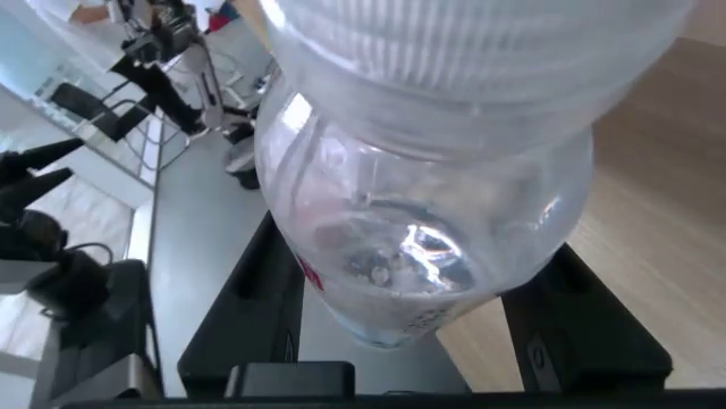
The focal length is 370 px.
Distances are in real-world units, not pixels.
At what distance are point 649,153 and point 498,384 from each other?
0.320 metres

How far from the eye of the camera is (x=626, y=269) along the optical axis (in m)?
0.369

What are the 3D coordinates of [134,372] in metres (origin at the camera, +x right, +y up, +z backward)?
(-0.269, -0.201, -0.436)

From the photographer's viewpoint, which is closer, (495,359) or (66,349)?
(495,359)

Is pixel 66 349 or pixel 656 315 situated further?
pixel 66 349

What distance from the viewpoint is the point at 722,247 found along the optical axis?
34.2cm

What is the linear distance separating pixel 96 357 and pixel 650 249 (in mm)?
659

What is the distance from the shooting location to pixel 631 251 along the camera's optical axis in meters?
0.378

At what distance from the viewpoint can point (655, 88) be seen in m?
0.486

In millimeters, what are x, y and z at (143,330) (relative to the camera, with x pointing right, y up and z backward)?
(-297, -174, -502)

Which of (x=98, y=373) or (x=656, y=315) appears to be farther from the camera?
(x=98, y=373)

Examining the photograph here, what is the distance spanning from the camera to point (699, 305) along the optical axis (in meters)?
0.324

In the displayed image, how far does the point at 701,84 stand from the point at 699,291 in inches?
11.14

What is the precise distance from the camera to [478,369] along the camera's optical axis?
0.380m

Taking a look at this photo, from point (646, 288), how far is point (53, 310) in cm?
71.0

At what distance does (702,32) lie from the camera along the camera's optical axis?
450 millimetres

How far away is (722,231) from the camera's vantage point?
35.0cm
